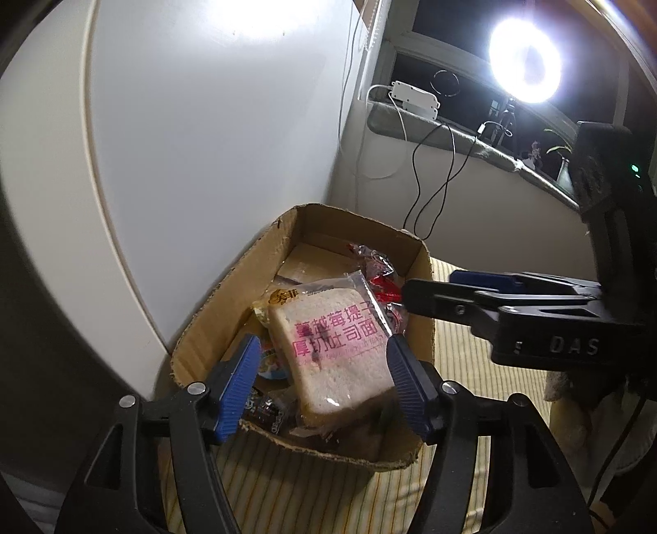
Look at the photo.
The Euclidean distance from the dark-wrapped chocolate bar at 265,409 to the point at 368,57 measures 75cm.
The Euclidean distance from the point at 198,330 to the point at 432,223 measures 66cm.
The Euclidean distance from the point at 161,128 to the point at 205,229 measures 8cm.
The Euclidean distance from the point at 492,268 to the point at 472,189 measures 28cm.
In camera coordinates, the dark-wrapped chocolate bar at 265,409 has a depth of 17cm.
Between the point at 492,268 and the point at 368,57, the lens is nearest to the point at 368,57.
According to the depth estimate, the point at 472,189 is 56cm from the camera.
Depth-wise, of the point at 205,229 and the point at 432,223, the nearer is the point at 205,229.
